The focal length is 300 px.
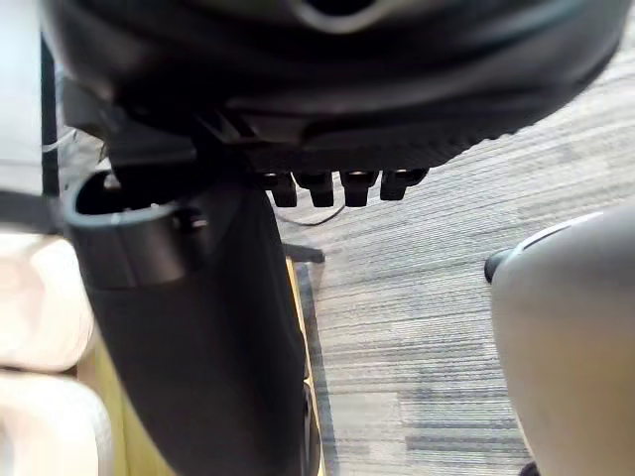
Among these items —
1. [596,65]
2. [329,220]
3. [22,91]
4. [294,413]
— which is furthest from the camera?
[22,91]

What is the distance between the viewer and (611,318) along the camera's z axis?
13.4 centimetres

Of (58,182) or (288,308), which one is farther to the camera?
(58,182)

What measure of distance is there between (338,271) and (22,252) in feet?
1.624

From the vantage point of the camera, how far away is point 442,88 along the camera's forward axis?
0.045 metres

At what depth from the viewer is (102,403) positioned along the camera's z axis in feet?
0.638

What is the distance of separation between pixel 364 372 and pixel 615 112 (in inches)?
24.21

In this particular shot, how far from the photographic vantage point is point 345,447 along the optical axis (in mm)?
589

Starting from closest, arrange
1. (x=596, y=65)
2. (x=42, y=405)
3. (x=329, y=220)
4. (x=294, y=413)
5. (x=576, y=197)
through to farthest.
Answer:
(x=596, y=65) < (x=294, y=413) < (x=42, y=405) < (x=576, y=197) < (x=329, y=220)

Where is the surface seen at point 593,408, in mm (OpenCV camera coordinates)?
(130, 79, 141)

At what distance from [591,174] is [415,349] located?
41.0 cm

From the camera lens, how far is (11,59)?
3.099ft

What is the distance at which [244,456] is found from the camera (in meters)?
0.063

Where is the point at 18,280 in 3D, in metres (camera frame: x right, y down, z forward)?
(-0.197, 0.023, 0.192)

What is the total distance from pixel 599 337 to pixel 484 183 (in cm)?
45.2

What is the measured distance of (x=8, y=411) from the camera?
18.6cm

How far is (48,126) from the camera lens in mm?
1017

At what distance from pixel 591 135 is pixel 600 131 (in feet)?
0.044

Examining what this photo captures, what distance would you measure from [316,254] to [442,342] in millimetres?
287

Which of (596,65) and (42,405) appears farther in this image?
(42,405)

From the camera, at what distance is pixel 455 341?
1.745ft

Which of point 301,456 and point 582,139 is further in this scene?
point 582,139

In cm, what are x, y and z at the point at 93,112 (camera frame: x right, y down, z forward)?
(-3.5, -2.0, 4.5)
